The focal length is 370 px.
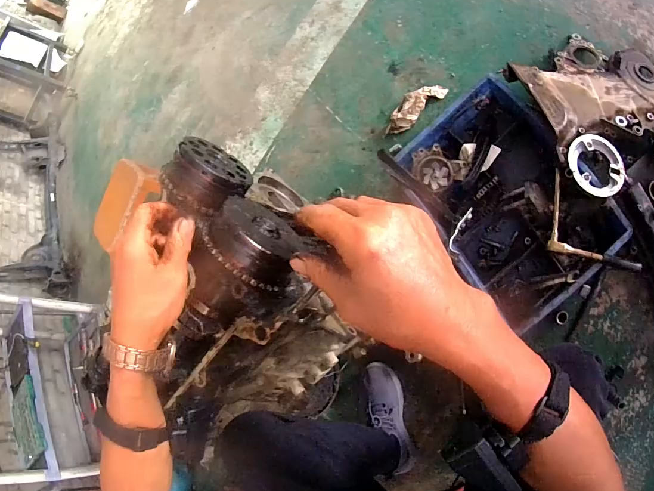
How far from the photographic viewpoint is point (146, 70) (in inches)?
63.10

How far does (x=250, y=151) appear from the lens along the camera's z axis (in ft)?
3.644

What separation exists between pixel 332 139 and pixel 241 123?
0.384m

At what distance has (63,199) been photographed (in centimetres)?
190.5

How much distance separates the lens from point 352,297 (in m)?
0.221

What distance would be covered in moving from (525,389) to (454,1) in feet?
3.382

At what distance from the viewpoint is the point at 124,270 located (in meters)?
0.250

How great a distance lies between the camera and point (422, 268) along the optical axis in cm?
21.1

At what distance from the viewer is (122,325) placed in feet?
0.821

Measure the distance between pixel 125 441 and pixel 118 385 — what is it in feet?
0.190

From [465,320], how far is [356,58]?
0.937 meters

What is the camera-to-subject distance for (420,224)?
22.8 cm

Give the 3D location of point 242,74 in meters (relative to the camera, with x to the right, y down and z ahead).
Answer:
(-0.291, -0.615, 1.190)

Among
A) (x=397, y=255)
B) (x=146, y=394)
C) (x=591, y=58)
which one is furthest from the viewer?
(x=591, y=58)

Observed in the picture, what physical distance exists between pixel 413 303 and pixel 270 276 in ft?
0.427

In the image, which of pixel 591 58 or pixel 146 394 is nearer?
pixel 146 394

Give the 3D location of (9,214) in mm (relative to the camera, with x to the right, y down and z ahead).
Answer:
(-1940, -181, 1630)

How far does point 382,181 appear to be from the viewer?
2.765 feet

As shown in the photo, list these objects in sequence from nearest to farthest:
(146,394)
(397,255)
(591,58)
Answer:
1. (397,255)
2. (146,394)
3. (591,58)

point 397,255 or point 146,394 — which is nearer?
point 397,255

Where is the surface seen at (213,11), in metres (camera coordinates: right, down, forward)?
(-0.498, -1.101, 1.405)

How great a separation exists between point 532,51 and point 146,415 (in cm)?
99.8
